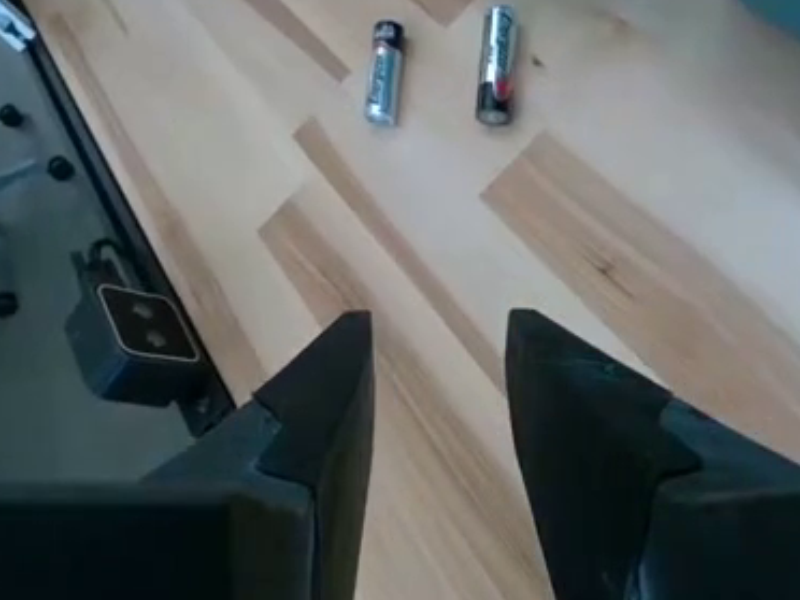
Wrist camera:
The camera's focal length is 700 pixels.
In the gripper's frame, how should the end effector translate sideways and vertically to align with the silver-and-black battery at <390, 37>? Right by 0.1 centimetres, up by 2.4 centimetres
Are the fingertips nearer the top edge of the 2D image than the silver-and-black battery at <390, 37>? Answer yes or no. No
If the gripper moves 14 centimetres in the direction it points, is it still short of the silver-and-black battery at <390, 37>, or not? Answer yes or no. Yes
